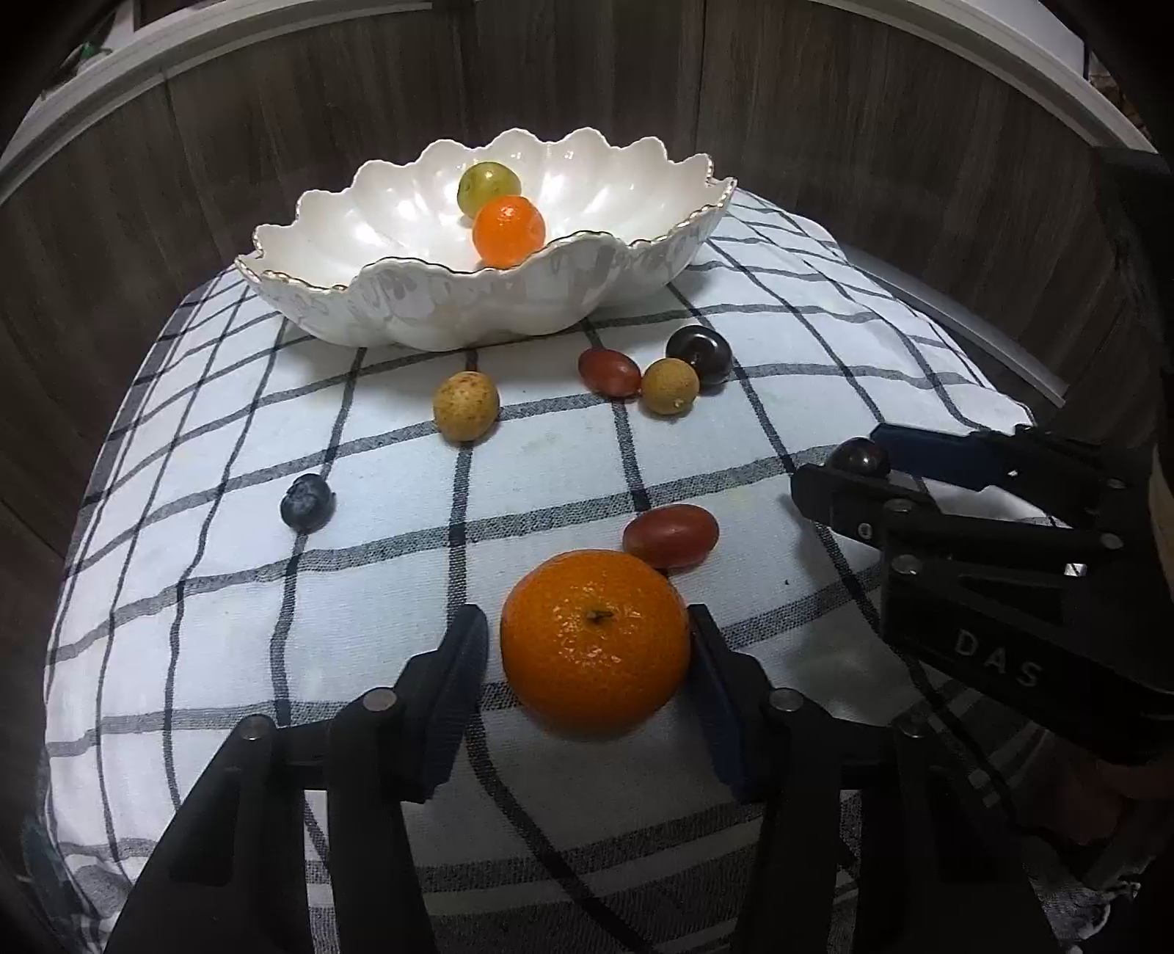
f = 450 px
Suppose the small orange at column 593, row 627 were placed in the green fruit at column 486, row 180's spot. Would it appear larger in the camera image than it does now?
no
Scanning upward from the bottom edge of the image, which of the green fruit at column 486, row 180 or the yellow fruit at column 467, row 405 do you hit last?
the green fruit
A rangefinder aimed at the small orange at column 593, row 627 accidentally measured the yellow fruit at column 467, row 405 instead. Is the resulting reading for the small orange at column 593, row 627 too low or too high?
too high
